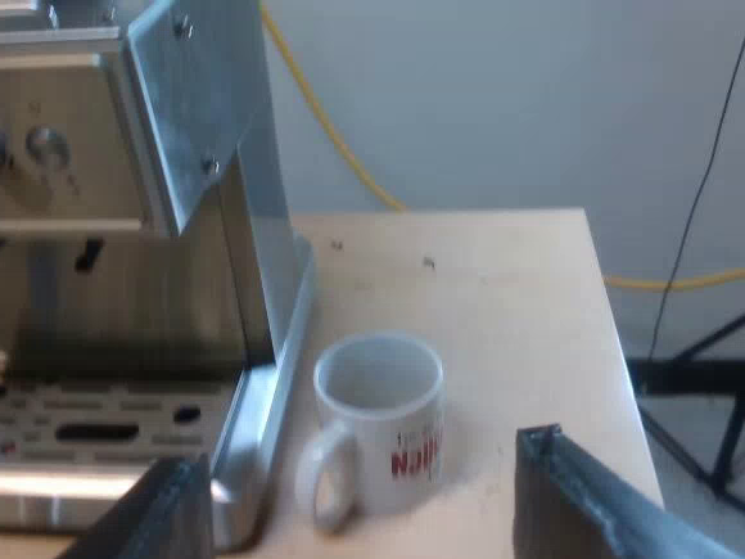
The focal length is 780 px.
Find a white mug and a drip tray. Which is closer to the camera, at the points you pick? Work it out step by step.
White mug: at (375, 418), depth ≈ 46.3 cm
Drip tray: at (77, 431), depth ≈ 52.5 cm
Comparison: 46.3 < 52.5
Closer: white mug
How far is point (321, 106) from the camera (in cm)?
150.0
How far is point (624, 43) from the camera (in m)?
1.334
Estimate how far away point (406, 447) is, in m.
0.479
